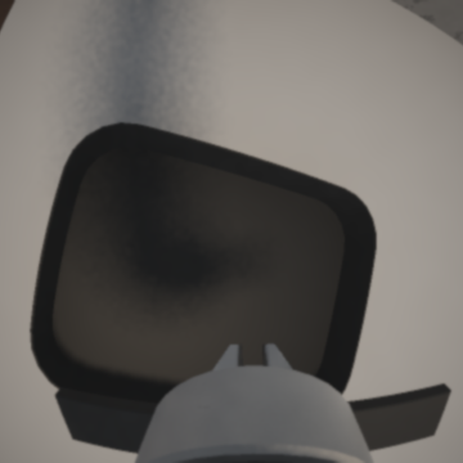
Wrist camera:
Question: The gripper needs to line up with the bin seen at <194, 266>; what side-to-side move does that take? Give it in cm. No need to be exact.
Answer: Close to 5 cm to the left.

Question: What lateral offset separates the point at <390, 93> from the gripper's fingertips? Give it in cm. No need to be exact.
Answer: 21 cm to the right.

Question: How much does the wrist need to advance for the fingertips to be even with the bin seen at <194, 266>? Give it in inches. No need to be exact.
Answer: Approx. 6 in.

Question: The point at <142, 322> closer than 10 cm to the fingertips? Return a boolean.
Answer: False

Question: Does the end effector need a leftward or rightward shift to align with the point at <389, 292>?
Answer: The answer is right.

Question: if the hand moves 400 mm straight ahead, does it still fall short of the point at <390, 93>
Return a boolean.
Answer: False

